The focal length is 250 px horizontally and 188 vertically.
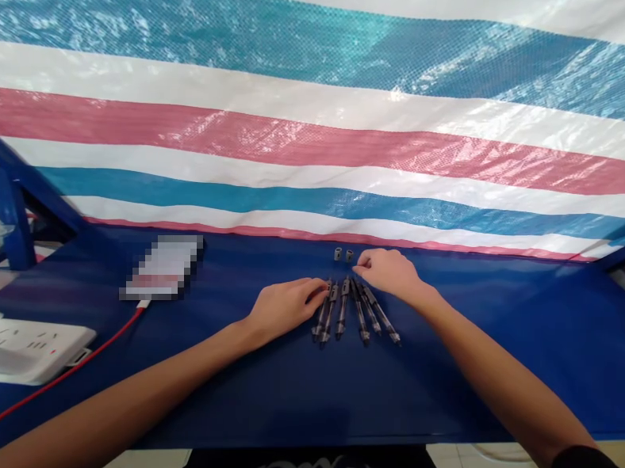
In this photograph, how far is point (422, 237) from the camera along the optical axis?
1.579 feet

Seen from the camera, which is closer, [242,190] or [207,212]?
[242,190]

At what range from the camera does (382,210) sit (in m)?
0.45

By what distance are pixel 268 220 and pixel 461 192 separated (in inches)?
14.03

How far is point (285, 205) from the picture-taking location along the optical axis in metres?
0.47

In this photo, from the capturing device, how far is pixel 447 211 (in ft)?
1.38

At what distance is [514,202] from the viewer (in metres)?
0.37

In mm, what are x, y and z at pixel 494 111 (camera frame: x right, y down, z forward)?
(229, -206, 296)

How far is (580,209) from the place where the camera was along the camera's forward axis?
38.7 centimetres

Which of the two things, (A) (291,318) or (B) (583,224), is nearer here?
(A) (291,318)

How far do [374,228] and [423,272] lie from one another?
8.93 inches

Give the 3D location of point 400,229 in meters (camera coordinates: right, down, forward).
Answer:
(0.174, -0.011, 0.473)

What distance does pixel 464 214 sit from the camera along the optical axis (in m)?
0.42

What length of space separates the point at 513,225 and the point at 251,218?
0.50 m

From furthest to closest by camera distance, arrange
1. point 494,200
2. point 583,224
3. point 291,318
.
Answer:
point 583,224, point 494,200, point 291,318

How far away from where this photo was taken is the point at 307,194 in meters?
0.45

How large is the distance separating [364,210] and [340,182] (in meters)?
0.08

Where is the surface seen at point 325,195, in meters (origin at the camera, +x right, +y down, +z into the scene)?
(0.025, -0.089, 0.446)

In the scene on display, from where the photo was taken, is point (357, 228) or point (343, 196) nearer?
point (343, 196)

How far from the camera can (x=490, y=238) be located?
0.46 m

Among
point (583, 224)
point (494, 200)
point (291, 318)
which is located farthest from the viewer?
point (583, 224)

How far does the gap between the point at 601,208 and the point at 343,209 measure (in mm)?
485

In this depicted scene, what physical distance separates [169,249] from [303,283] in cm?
27.9
